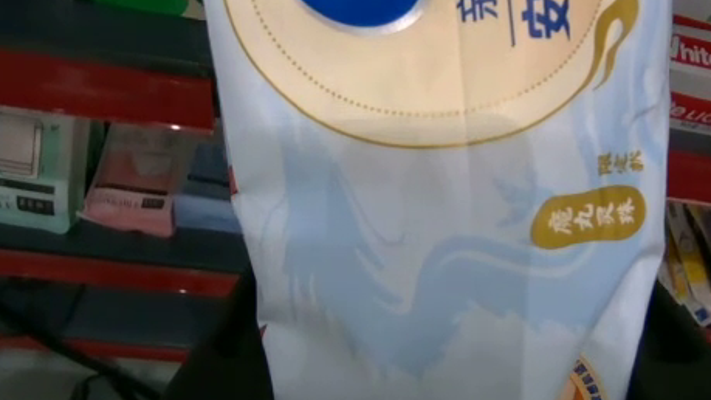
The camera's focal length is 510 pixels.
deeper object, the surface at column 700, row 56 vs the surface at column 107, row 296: The surface at column 107, row 296
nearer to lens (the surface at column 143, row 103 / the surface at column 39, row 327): The surface at column 143, row 103
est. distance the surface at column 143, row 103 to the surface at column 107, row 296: 88.0 cm
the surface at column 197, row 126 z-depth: 35.2 cm
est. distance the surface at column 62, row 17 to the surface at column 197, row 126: 10.3 cm
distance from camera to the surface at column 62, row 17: 34.1 cm
